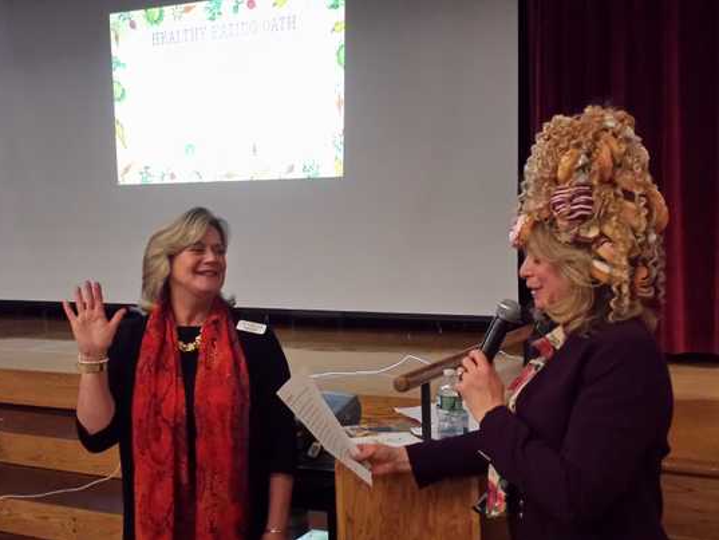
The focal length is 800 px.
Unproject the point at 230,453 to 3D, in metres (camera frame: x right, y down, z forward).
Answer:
(-0.29, 0.41, 1.78)

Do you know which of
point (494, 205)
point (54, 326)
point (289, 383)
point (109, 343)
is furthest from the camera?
point (54, 326)

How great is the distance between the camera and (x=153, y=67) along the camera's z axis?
5.23 metres

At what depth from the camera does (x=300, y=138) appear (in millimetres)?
4890

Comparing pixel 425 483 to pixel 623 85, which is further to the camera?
pixel 623 85

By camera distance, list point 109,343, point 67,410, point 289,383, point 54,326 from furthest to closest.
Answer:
point 54,326 > point 67,410 > point 109,343 > point 289,383

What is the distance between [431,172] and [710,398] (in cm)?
203

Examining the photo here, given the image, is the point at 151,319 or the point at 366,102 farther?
the point at 366,102

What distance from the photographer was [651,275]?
3.73ft

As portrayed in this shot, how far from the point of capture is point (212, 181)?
523 cm

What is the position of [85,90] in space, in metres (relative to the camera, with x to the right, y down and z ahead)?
(-1.94, -1.27, 5.66)

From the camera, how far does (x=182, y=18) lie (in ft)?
16.8

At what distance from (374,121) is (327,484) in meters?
3.19

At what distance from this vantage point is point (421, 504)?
150cm

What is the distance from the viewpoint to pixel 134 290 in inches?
221

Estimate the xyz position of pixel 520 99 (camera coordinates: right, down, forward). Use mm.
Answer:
(939, -993, 4644)

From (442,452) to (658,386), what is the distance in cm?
48

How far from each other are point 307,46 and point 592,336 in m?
3.96

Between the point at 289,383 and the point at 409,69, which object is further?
the point at 409,69

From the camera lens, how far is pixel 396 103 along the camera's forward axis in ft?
15.5

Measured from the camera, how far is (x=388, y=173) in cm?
478

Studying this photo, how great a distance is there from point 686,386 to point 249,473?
8.04ft

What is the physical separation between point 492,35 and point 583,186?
141 inches
